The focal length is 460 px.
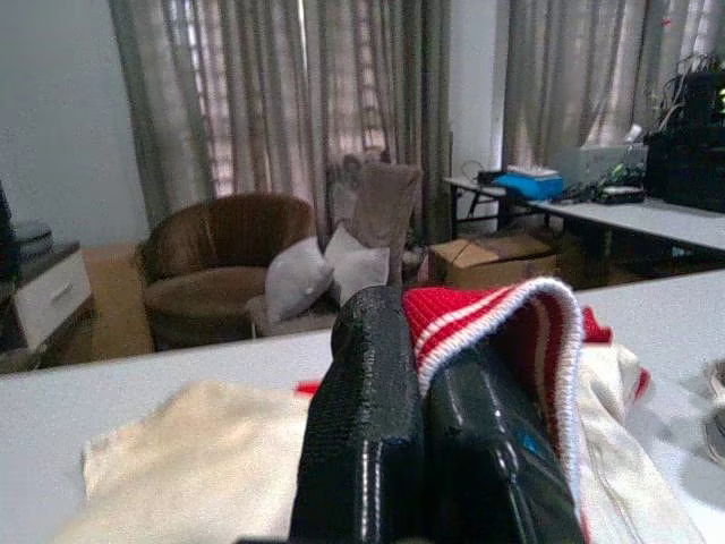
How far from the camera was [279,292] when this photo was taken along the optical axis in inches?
49.22

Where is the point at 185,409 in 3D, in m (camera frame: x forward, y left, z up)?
(0.436, 0.172, -0.131)

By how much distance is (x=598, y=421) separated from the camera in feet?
1.079

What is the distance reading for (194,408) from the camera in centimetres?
43.3

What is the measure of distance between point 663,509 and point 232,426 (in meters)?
0.314

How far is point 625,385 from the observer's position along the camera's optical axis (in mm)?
418

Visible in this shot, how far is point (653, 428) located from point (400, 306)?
1.536 feet

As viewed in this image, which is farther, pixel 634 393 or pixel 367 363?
pixel 634 393

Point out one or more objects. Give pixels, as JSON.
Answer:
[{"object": "brown armchair", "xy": [221, 260]}]

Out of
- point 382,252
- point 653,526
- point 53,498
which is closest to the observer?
point 653,526

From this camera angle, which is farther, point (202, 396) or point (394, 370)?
point (202, 396)

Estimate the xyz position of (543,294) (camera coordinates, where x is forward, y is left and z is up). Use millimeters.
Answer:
(72, -28, -4)

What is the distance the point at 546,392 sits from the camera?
6.8 centimetres

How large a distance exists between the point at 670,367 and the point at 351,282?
0.815 metres

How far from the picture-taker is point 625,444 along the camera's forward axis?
0.318 m

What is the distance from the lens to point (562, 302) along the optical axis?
2.78 inches

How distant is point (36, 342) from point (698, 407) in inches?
60.67

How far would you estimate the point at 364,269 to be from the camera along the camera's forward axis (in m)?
1.245
